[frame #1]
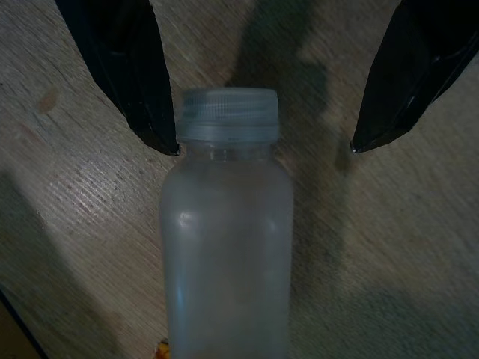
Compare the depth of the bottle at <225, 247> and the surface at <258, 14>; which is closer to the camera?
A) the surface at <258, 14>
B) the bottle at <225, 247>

B

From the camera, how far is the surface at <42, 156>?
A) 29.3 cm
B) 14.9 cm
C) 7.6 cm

B

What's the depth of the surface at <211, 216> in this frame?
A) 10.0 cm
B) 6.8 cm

A

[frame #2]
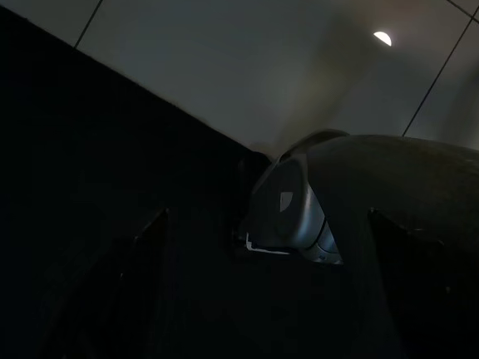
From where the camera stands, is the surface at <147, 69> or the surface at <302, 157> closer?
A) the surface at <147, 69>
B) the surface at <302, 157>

B

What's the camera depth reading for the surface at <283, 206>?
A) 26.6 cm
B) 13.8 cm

A

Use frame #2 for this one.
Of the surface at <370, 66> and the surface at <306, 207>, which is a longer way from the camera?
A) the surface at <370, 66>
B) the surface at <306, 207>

A

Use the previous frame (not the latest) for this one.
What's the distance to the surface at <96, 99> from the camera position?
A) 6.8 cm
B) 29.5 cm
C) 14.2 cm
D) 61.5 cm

C

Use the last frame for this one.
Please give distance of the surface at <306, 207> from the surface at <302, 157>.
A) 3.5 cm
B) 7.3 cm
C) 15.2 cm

A

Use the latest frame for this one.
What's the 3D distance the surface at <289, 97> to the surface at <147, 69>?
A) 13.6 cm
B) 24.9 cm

B

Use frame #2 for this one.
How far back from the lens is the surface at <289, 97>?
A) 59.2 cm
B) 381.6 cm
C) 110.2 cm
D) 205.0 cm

A

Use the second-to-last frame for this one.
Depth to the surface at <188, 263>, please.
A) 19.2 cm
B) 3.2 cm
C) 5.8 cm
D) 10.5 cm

D

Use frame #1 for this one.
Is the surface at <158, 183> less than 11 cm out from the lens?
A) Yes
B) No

B

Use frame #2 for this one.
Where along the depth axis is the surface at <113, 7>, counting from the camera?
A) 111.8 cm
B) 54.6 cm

B

